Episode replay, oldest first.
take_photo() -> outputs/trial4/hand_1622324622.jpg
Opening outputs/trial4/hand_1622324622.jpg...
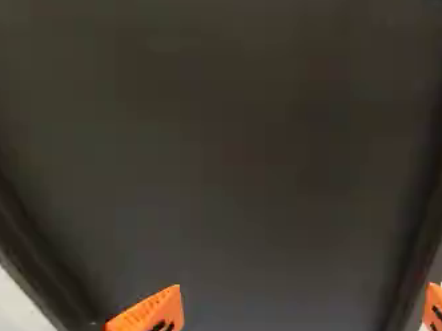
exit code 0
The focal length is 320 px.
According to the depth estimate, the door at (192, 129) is 606 mm from the camera.
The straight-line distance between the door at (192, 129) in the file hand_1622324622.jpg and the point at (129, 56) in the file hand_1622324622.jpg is 138 mm.
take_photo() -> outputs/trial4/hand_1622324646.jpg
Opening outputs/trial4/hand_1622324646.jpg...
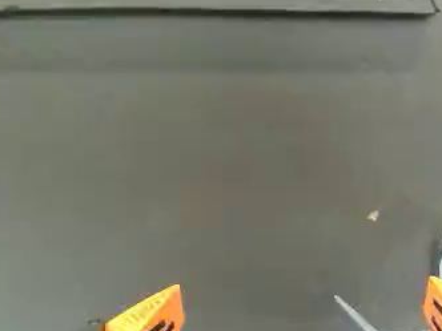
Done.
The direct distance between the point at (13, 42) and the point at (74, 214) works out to 90 mm.
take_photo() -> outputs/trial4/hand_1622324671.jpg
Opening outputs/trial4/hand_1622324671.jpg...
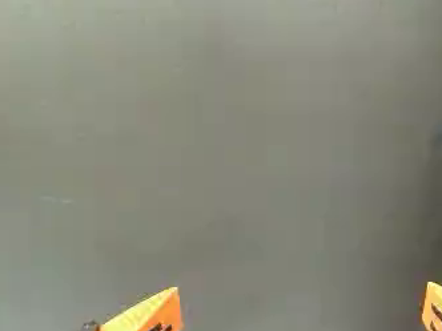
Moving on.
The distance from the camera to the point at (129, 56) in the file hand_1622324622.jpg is 567 mm.
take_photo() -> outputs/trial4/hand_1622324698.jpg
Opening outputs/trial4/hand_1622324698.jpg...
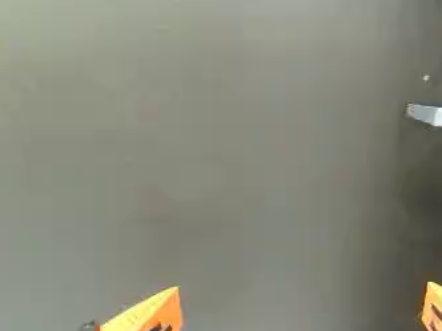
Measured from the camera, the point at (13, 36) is 377 mm away.
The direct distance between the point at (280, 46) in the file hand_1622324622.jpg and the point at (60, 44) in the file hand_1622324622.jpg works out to 341 mm.
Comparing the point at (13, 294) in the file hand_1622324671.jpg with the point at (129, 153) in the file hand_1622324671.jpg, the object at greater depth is the point at (13, 294) in the file hand_1622324671.jpg.
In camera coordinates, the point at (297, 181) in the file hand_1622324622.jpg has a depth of 599 mm.
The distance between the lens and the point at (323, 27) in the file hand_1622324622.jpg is 454 mm.
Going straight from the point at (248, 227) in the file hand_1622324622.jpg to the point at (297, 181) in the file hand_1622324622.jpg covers 174 mm.
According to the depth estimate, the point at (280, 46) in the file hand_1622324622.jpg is 485 mm from the camera.
